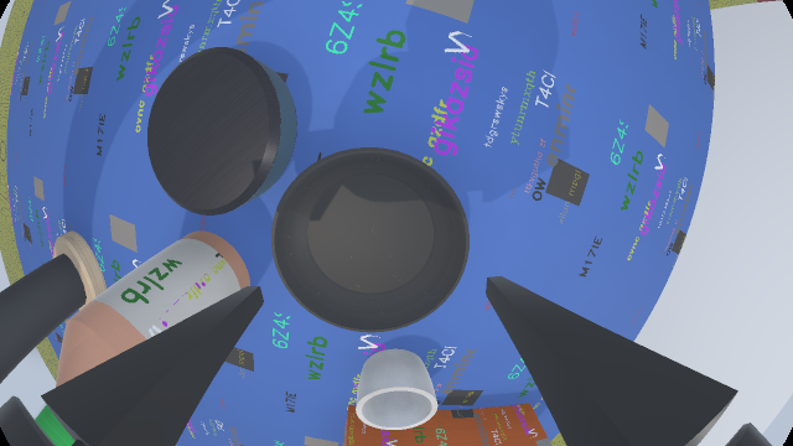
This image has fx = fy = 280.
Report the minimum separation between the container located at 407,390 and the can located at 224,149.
13 cm
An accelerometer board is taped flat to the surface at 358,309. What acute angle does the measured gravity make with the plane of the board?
38°
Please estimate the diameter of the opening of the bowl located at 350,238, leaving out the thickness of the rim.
10 cm
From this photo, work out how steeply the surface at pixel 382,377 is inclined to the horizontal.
88°
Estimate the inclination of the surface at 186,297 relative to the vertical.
0°
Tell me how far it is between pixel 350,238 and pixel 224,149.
8 cm
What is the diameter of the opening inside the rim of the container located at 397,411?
5 cm
